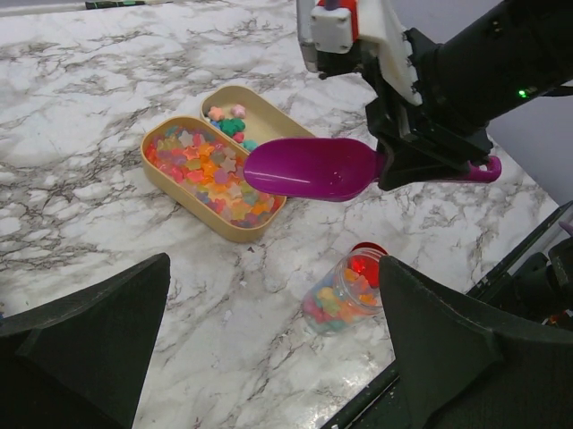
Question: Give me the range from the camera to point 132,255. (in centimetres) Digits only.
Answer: 39.9

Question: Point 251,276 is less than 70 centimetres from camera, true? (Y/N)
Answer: Y

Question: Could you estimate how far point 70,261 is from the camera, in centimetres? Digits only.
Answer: 37.6

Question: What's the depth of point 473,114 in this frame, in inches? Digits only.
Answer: 8.2

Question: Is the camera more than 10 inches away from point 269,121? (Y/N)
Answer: Y

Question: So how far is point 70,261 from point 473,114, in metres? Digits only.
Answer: 0.401

